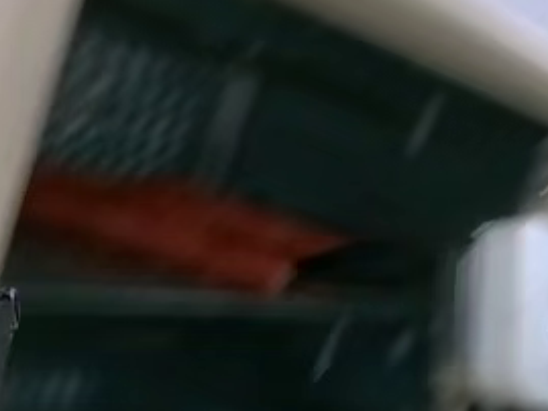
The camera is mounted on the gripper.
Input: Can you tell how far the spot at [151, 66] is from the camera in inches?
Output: I'd estimate 16.7 inches.
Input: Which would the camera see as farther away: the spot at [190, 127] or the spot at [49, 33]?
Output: It's the spot at [190, 127].
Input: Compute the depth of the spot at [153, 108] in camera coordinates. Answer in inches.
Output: It's roughly 17.2 inches from the lens.
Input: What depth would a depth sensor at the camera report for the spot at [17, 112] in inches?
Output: 6.6 inches.
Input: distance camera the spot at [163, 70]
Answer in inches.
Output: Around 16.9 inches.
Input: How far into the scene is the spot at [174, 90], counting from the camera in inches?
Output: The spot at [174, 90] sits about 17.2 inches away.
